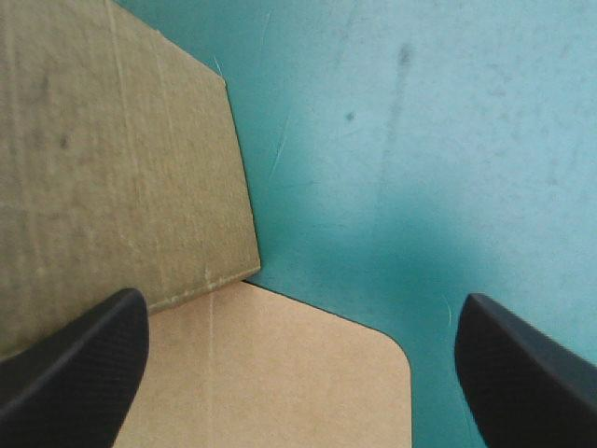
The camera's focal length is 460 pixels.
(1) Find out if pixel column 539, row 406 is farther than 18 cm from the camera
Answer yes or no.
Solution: no
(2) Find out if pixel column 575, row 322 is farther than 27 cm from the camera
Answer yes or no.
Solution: no
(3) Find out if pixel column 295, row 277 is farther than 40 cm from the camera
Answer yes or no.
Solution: no
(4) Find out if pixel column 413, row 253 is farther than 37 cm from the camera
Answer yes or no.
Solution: no
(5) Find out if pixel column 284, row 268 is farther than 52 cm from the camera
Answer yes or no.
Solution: no
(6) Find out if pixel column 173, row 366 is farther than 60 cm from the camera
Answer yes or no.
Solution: no
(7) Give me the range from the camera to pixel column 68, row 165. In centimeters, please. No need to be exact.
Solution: ~12 cm
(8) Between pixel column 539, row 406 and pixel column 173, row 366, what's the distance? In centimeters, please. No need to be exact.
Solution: ~20 cm
